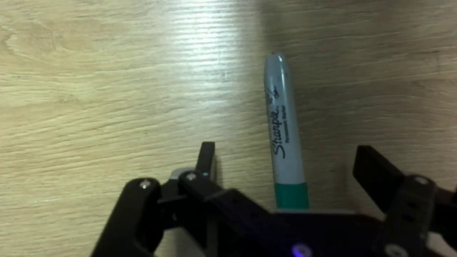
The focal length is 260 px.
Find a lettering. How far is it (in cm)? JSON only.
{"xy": [277, 132], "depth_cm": 18.2}
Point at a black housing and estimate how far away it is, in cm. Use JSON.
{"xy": [328, 230], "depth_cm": 8.8}
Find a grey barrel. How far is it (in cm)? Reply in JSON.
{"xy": [289, 171], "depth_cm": 17.8}
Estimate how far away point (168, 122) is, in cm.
19.1
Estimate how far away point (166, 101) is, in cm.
19.1
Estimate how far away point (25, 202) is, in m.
0.19
